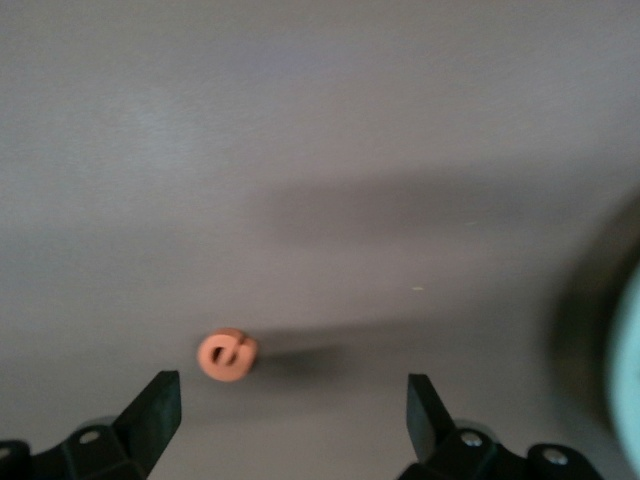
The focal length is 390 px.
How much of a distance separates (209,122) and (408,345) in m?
0.144

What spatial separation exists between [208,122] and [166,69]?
0.030m

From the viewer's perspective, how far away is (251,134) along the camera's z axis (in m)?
0.178

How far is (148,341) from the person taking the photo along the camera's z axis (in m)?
0.199

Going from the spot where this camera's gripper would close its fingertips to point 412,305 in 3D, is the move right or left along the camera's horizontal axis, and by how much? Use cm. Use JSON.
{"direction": "right", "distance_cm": 5.5}

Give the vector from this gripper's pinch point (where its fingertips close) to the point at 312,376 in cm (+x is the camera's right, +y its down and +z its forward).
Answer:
(0.6, 1.0, 3.6)

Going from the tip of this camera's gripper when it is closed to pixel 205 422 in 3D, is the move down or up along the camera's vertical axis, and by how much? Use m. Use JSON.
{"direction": "down", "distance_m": 0.038}

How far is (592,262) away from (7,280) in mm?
290

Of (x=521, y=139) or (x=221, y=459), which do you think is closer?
(x=521, y=139)

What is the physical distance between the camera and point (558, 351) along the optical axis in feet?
0.628

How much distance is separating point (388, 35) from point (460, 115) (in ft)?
0.155

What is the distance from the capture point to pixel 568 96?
170mm

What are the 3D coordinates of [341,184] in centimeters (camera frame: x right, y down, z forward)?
(0.9, -2.7, 18.1)

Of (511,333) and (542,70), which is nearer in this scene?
(542,70)

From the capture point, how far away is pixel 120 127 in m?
0.179

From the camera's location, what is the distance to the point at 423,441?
12.3 cm

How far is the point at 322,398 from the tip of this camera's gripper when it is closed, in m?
0.046

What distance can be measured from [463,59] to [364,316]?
127 millimetres

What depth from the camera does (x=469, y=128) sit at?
0.174 metres

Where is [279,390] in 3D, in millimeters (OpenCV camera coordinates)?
(-22, 78, 202)

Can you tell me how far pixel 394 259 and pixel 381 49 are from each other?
9.5 cm

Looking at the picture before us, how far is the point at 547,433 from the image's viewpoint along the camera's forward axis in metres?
0.200

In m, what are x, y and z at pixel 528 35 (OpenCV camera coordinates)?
(0.089, -0.089, 0.166)

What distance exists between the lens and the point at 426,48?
169 mm
